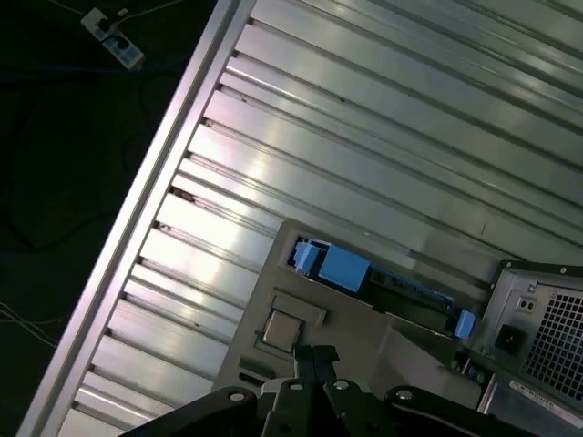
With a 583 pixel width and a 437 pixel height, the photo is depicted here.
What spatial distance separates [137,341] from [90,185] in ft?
3.208

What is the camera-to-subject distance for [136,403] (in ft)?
1.201

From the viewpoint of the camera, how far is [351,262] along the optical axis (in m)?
0.219

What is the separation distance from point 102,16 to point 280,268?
125.8 centimetres

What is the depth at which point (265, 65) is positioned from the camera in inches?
15.27

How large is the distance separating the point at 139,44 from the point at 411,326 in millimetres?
1260

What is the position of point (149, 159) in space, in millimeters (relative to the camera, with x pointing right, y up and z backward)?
(-145, 65, -375)

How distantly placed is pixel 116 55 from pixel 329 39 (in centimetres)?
107.1

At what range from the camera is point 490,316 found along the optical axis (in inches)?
14.53

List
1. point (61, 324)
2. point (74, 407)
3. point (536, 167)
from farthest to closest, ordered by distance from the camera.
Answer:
point (61, 324)
point (536, 167)
point (74, 407)

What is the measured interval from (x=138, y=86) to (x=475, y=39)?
3.603ft

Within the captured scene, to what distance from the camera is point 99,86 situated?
1.188m

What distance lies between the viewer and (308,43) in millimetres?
390

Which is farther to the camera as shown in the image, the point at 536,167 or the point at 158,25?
the point at 158,25

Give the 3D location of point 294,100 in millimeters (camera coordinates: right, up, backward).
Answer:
(6, 131, -388)

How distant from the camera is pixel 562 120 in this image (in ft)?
1.288

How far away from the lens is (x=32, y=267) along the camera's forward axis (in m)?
1.163

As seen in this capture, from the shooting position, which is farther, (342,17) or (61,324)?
(61,324)

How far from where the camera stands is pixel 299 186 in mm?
381

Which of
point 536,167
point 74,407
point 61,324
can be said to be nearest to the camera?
point 74,407

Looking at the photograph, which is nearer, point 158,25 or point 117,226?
point 117,226

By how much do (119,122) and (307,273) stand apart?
1.181m

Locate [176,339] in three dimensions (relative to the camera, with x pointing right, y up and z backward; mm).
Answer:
(-116, -120, -370)
